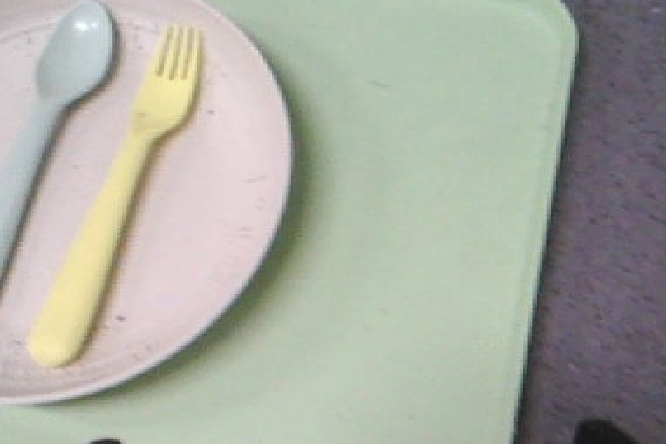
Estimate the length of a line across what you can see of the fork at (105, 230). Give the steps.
Physical size ~ 16.2 cm
Opposite edges: (45, 364), (198, 29)
Size in pixels = sqrt((198 - 45)**2 + (364 - 29)**2) = 368 px
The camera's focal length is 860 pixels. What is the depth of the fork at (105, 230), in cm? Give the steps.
Depth = focal length * physical size / size in pixels = 860 * 16.2 / 368 = 37.9 cm
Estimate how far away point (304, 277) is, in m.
0.351
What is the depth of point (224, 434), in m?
0.325
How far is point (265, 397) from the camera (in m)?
0.330
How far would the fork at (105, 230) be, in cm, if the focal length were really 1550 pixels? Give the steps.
Depth = focal length * physical size / size in pixels = 1550 * 16.2 / 368 = 68.2 cm
